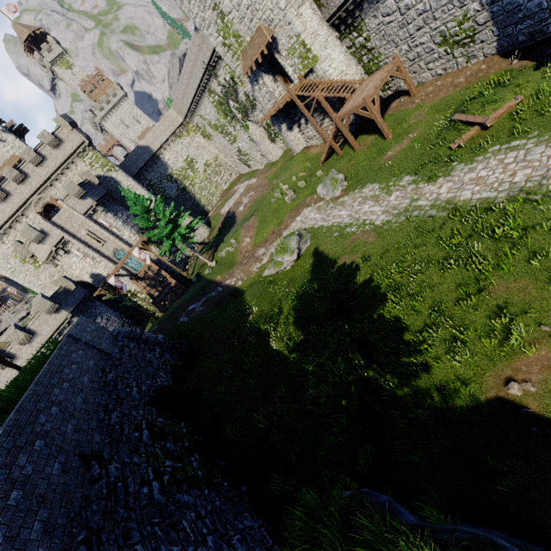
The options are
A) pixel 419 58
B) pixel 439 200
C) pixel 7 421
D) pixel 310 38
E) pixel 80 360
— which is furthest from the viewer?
pixel 310 38

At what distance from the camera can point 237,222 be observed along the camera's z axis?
1356 inches

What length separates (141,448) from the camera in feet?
27.5

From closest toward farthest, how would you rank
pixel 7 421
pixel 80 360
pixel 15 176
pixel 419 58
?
pixel 7 421, pixel 80 360, pixel 419 58, pixel 15 176

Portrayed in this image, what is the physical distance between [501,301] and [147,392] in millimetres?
13181

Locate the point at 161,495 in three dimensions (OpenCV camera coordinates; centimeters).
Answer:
(-290, 558, 699)

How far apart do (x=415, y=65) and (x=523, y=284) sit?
62.2ft

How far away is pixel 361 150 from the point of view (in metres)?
21.2

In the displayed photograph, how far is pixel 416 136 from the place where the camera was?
55.6 ft

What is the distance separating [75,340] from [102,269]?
27677mm

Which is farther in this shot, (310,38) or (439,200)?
(310,38)

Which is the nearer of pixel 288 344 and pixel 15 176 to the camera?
pixel 288 344

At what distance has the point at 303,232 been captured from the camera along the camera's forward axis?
19594 millimetres

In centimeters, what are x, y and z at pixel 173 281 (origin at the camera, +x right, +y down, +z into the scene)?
(-1108, 61, 2992)

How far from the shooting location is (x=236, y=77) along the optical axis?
32.6m

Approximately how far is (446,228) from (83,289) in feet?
129

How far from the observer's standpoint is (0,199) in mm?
32969

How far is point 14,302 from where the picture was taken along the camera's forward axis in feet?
203

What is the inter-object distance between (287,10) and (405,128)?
12157 millimetres

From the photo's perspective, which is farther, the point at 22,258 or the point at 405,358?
the point at 22,258

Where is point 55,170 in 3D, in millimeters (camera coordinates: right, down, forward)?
(-28120, -13482, 35219)

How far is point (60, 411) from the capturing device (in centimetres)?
799

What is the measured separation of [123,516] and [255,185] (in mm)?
39003
